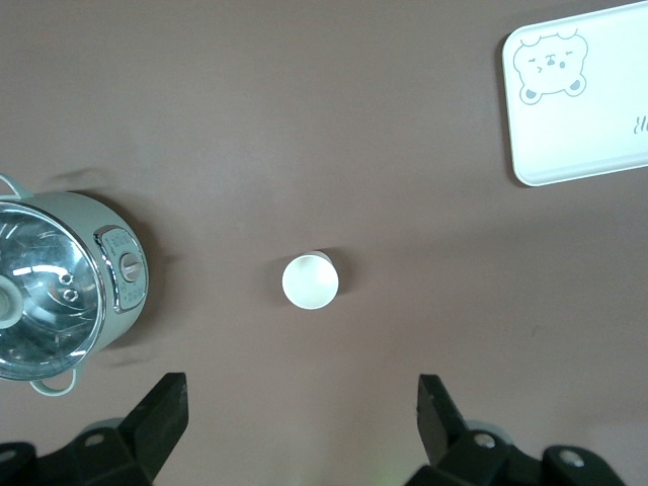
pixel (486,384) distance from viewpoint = 25.5 in
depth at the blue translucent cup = not in frame
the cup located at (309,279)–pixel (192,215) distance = 8.6 in
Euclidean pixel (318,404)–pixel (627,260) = 21.3 in
